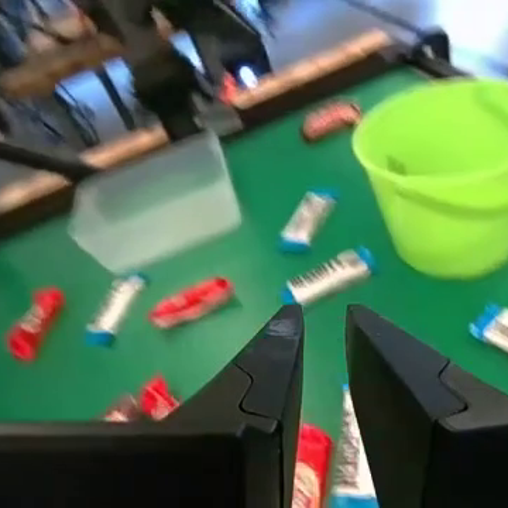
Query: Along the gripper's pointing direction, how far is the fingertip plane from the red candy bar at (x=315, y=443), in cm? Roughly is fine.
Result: 15 centimetres
